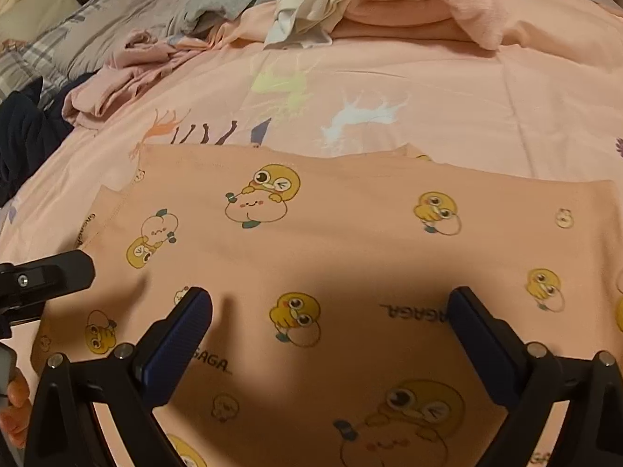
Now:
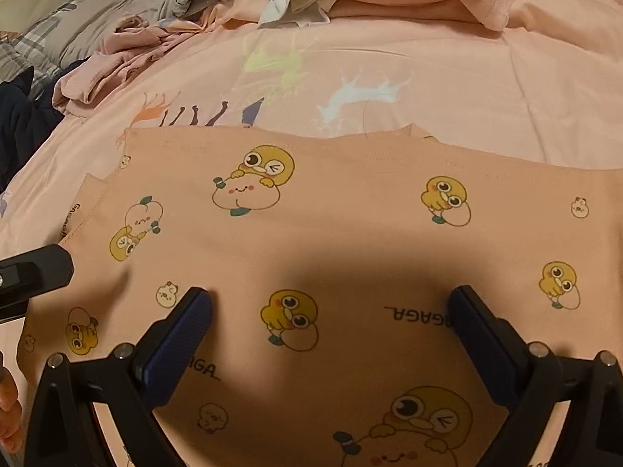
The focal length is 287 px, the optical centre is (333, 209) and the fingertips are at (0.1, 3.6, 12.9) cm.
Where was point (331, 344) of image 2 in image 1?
[332, 340]
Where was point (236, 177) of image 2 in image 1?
[247, 193]
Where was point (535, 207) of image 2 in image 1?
[521, 218]
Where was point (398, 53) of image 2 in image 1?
[397, 75]
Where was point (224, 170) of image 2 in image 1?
[236, 186]
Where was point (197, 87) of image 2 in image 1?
[206, 105]
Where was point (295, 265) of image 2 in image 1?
[300, 270]
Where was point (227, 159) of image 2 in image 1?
[238, 176]
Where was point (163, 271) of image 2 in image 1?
[181, 277]
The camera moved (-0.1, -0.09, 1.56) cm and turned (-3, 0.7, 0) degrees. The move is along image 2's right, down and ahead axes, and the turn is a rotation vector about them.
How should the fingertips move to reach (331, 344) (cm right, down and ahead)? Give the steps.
In image 1: (332, 340)
Lens distortion: small
Corrected for the turn = (332, 340) rotated by (3, -0.7, 0) degrees = (329, 322)
Shift in y = 322 − 344 = -22 px
Pixels from centre = 322 − 209 = 113 px
Depth = (focal length × move down − pixels from centre × move ahead) / shift = (287 × (-0.09) − 113 × 1.56) / (-22) = (-25.83 − 176.28) / (-22) = -202.11 / (-22) = 9.2 cm
Right of the camera ≈ -0.1 cm
Down from the camera ≈ 4.7 cm
From the fingertips = (right, down, depth) − fingertips = (-0.1, 4.7, 9.2) − (0.1, 3.6, 12.9) = (-0.2, 1.1, -3.7) cm
Between the fingers? maybe
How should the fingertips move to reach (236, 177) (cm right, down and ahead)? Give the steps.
In image 1: (247, 193)
Lens distortion: small
Corrected for the turn = (247, 193) rotated by (3, -0.7, 0) degrees = (243, 178)
Shift in x = 243 − 236 = 7 px, too small to triangulate
Depth ≈ 15.2 cm
Right of the camera ≈ -5.4 cm
Down from the camera ≈ -1.7 cm
From the fingertips = (right, down, depth) − fingertips = (-5.4, -1.7, 15.2) − (0.1, 3.6, 12.9) = (-5.5, -5.3, 2.3) cm
Between the fingers? no
